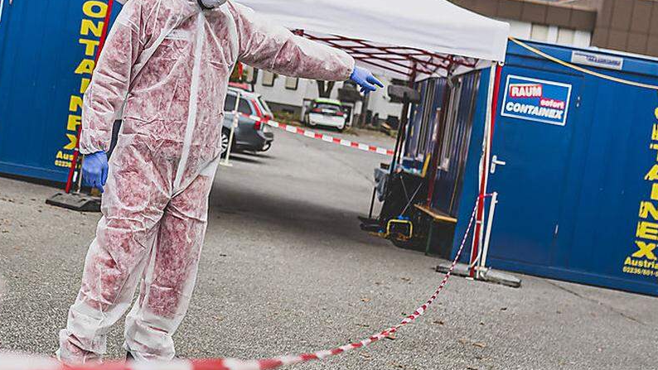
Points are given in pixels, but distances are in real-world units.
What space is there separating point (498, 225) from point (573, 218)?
0.83 meters

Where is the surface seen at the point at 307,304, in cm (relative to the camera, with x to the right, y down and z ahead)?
(-15, 87, 851)

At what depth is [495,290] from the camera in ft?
35.7

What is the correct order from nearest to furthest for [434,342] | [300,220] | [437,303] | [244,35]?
[244,35] → [434,342] → [437,303] → [300,220]

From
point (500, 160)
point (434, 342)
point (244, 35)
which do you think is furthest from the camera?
point (500, 160)

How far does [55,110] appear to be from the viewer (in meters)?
14.0

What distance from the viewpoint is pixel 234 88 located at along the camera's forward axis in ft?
93.4

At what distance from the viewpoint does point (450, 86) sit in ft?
47.3

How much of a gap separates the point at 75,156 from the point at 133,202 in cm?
845

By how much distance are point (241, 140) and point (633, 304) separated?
16226 mm

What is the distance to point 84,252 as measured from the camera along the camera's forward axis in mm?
9328

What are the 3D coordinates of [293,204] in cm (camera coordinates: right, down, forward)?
(-52, 28, 1710)

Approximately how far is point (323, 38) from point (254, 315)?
6587 mm

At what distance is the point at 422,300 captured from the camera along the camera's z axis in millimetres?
9592

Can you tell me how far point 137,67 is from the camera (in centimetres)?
500

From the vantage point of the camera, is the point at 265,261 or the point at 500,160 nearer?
the point at 265,261

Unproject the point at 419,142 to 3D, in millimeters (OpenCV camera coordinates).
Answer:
(1268, -590, 16348)

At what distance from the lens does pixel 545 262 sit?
12634mm

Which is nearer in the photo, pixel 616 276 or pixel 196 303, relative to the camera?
pixel 196 303

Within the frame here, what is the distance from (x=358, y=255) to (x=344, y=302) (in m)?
3.21

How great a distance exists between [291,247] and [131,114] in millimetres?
6797

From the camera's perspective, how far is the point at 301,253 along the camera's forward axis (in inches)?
449

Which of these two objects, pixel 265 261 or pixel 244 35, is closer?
pixel 244 35
